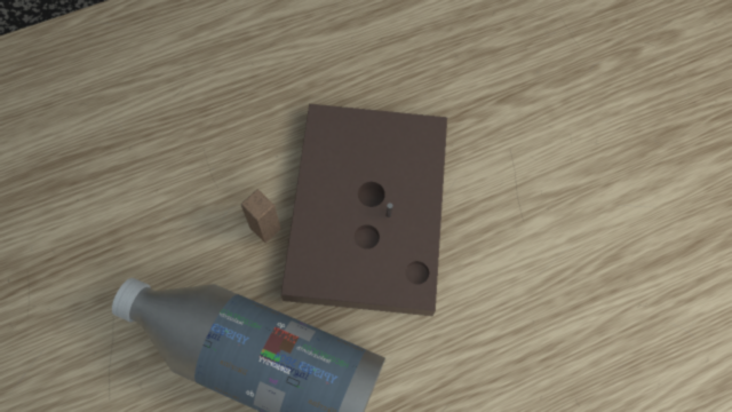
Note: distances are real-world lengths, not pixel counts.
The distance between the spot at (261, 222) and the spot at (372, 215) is 0.091m.
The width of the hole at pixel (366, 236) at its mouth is 0.021m.
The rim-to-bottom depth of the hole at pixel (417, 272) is 0.007m.
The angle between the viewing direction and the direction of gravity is 22°.
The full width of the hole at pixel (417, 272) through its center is 0.019m.
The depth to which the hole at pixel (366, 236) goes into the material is 0.009m.
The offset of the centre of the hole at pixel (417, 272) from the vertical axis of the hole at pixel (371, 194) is 0.075m.
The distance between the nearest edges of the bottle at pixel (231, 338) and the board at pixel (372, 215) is 0.018m.
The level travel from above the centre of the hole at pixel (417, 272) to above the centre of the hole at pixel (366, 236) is 0.049m.
